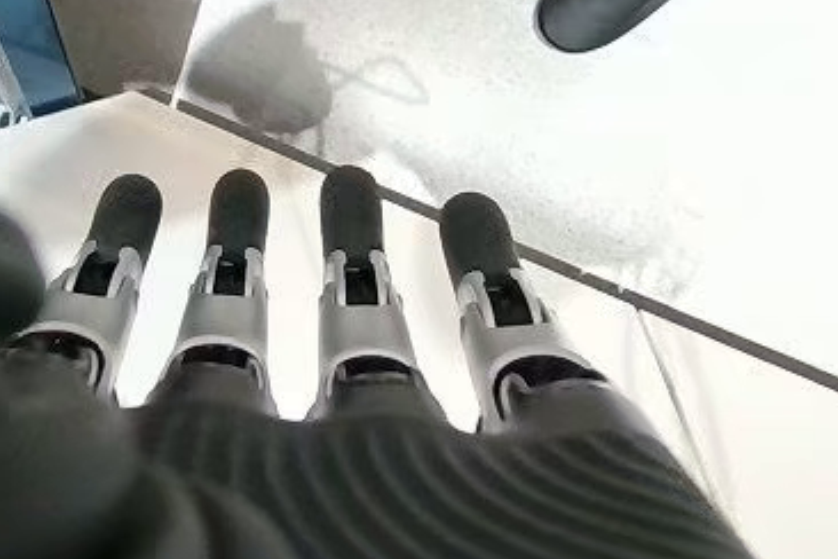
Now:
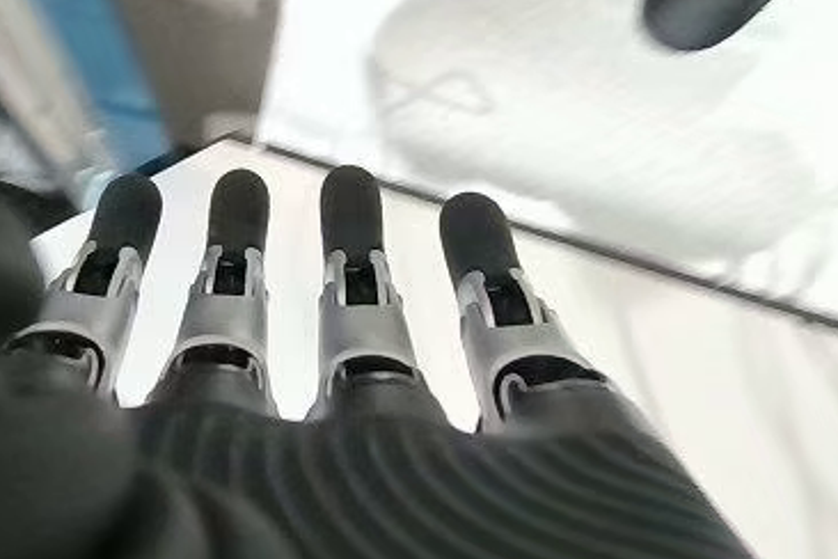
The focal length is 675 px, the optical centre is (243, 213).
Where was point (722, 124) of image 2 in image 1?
[602, 127]
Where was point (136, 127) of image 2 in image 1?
[38, 63]
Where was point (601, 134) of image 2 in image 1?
[496, 125]
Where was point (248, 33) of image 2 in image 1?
out of view
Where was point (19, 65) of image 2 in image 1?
out of view
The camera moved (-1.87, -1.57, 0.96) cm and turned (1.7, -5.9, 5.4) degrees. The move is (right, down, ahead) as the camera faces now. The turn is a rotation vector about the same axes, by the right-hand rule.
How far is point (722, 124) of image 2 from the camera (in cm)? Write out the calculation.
Same point in image 1: (602, 127)
Lens distortion: small
Without the rotation = (602, 127) rotated by (-1.7, 5.9, -5.4) degrees = (685, 104)
Parallax in x = 685 - 722 = -37 px
Pixels from centre = 685 - 243 = 442 px
Depth = (focal length * move right - pixels from centre * move ahead) / parallax = (675 * (-1.87) - 442 * 0.96) / (-37) = (-1262.25 - 424.32) / (-37) = -1686.57 / (-37) = 45.6 cm
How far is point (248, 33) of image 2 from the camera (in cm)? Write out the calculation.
Same point in image 1: out of view, so can't triangulate
Depth by eye ~ 58.5 cm
